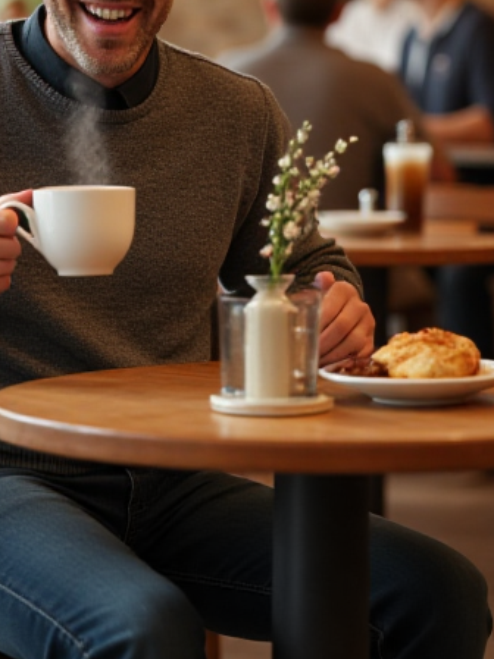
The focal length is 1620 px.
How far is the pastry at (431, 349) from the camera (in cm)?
153.3
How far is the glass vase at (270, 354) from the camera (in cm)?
144.3
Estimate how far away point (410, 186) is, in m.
3.484
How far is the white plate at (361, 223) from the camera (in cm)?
342.4
